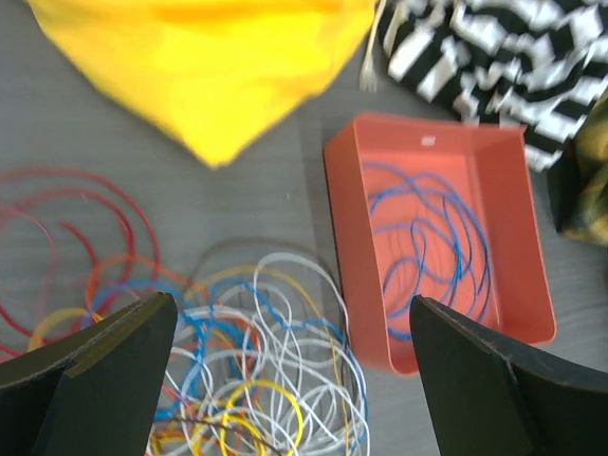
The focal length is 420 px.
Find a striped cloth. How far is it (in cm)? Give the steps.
Location: (505, 62)
Edges: (404, 85), (607, 85)
Apparent size = 607 - 404 = 203 px
Physical size ~ 18.6 cm
Distance = focal length * physical size / apparent size = 420 * 18.6 / 203 = 38.5 cm
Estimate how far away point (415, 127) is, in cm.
34.1
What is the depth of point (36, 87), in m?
0.286
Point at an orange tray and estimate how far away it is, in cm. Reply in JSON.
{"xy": [480, 159], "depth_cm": 42.8}
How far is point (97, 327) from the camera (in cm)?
10.7
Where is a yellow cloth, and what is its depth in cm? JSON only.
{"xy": [214, 71], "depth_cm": 28.4}
